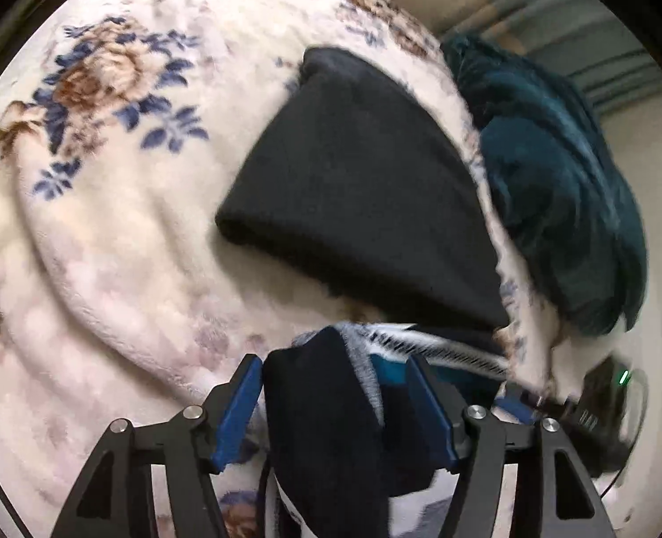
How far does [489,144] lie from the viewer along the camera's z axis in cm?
43.1

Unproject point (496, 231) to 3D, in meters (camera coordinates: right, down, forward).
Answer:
(0.282, -0.067, 0.403)

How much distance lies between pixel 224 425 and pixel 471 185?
0.344 m

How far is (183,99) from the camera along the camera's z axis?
6.45 inches

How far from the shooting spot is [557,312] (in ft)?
1.863

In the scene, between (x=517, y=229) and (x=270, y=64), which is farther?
(x=517, y=229)

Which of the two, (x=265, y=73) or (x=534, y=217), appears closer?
(x=265, y=73)

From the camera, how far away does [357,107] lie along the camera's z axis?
0.223 metres

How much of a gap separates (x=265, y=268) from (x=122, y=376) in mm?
112

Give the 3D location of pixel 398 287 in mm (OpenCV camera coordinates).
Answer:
(47, 13, 187)

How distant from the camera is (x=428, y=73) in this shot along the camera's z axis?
0.448 meters

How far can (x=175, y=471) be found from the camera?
0.047 metres

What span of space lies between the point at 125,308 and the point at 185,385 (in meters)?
0.053

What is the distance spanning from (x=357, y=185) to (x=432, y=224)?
7.9 centimetres

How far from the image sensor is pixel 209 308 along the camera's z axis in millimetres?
146

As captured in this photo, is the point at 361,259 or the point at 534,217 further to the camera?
the point at 534,217

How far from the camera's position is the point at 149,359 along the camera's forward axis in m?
0.117

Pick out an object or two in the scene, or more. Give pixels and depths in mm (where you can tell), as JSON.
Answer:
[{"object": "folded black garment", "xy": [357, 198]}, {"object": "bunched dark teal fabric", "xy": [561, 198], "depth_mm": 366}, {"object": "cream plush blanket", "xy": [109, 260], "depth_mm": 115}, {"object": "small dark navy garment", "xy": [326, 433]}]
